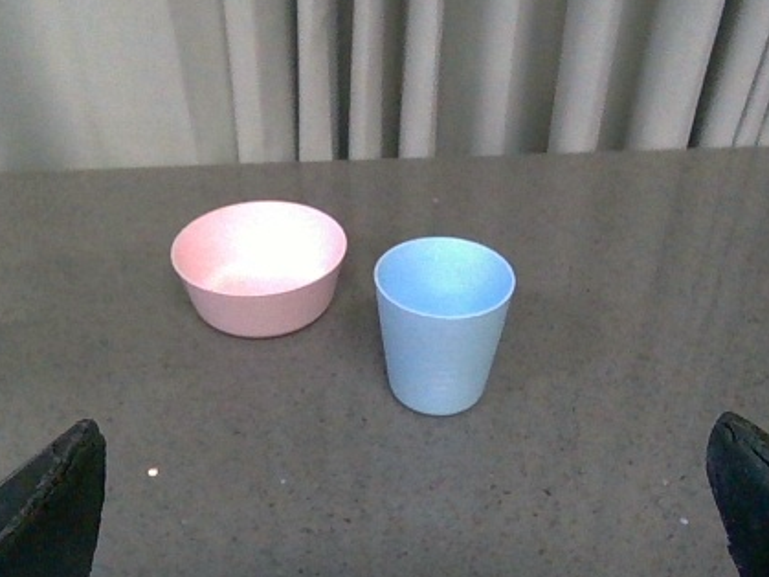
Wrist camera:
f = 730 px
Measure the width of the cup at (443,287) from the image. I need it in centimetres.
I'd estimate 6.6 cm.
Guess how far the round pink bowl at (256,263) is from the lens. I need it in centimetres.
I'd say 56.0 cm.
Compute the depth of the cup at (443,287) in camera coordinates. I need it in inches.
17.6 in, roughly.
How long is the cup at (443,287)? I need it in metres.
0.104 m end to end.
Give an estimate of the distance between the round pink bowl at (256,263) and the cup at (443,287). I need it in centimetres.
Just about 17.1 cm.
